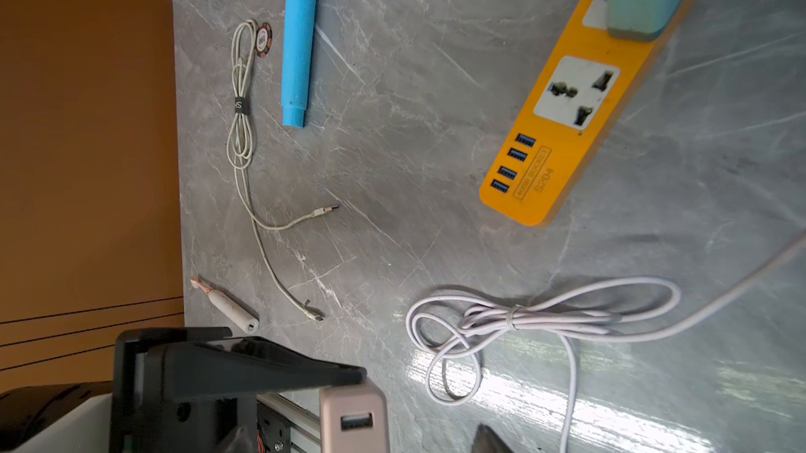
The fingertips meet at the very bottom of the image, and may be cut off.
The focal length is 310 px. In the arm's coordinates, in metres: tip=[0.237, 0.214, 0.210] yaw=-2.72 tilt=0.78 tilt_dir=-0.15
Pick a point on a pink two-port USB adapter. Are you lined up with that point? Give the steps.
Pink two-port USB adapter: pixel (355, 446)
Where the gripper would land if it went straight down: (515, 327)
Error right in the image ≈ -0.016 m
Error up in the image ≈ -0.015 m
Image right, in the arm's axes = (cos(yaw), sin(yaw)) = (cos(-2.72), sin(-2.72)) = (-0.912, -0.409)
Image up, in the arm's axes = (-sin(yaw), cos(yaw)) = (0.409, -0.912)
Move = error right × image right + error up × image up = -0.016 × (-0.912, -0.409) + (-0.015) × (0.409, -0.912) = (0.008, 0.020) m
Target = tip + move = (0.237, 0.214) + (0.008, 0.020) = (0.245, 0.234) m
Length of the move = √(0.008² + 0.020²) = 0.022 m
Lined up (within 0.02 m)? 0.022 ≥ 0.02, so no
